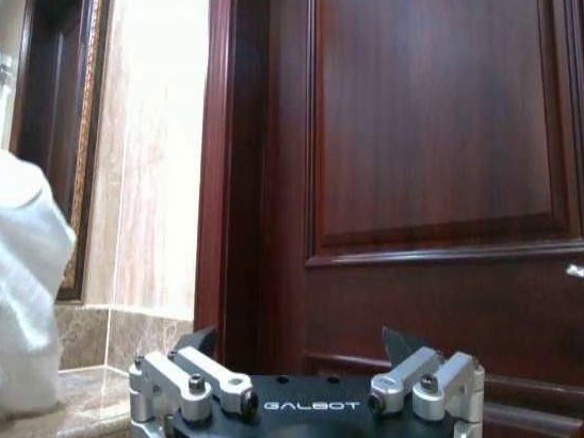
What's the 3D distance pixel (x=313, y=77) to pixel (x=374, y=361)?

~0.438 m

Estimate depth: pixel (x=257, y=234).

~0.753 m

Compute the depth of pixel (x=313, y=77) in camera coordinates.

~0.734 m

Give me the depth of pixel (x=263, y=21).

~0.819 m

